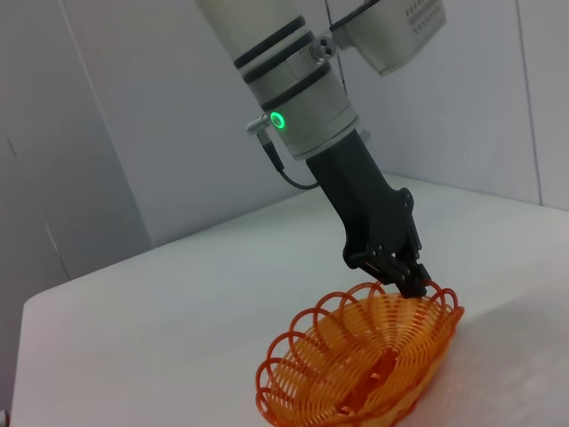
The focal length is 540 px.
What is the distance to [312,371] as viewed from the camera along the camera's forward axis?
44.1cm

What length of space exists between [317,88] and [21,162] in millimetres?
812

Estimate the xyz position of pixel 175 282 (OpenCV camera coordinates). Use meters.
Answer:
(-0.157, 0.093, 0.740)

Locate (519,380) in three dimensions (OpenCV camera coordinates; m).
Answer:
(0.165, 0.119, 0.391)

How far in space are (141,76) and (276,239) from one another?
326 mm

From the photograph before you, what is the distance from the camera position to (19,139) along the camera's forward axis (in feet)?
3.278

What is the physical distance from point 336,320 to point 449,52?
40.4cm

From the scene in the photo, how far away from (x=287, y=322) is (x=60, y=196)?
0.686m

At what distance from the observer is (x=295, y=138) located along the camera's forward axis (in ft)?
1.317

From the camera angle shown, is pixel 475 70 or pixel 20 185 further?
pixel 20 185

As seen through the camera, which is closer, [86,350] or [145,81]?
[86,350]

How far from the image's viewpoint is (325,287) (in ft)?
1.995

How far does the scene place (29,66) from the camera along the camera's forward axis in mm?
979

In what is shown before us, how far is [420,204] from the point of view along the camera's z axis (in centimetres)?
78.2

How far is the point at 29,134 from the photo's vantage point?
1.005m

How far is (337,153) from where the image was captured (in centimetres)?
39.9

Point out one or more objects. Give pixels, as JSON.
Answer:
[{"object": "grey housing", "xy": [399, 27]}]

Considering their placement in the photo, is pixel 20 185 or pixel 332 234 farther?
pixel 20 185
